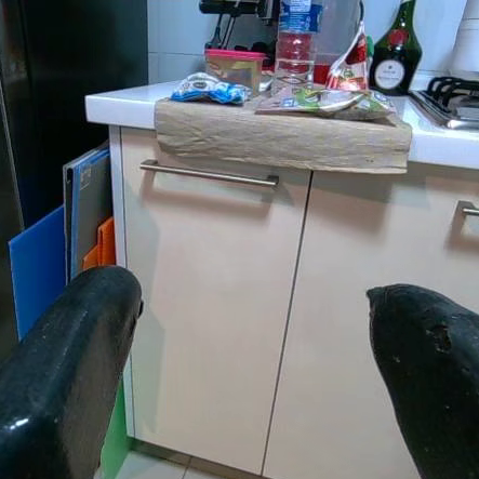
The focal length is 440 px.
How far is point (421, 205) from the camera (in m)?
0.554
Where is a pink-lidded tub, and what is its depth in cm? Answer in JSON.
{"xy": [234, 66], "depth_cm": 67.5}
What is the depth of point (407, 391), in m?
0.082
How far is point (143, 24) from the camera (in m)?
0.932
